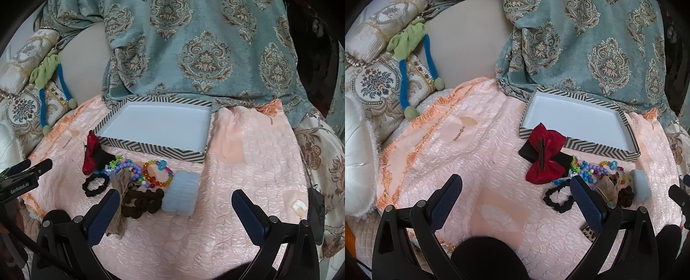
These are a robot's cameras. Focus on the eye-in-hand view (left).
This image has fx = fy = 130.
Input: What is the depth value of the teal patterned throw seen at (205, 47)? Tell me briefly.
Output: I'd say 14.8in.
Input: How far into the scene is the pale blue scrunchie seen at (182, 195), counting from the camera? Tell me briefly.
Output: Its depth is about 7.9in.
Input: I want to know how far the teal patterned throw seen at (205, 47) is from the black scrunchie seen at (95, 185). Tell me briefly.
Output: About 22.4in apart.
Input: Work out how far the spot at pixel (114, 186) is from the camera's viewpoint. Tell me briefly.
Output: Maybe 8.3in.
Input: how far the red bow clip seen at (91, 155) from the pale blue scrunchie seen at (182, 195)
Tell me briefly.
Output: roughly 8.9in
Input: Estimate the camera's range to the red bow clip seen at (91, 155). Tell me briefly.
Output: 10.6in.
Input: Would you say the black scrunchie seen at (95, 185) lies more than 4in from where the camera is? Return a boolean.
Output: True
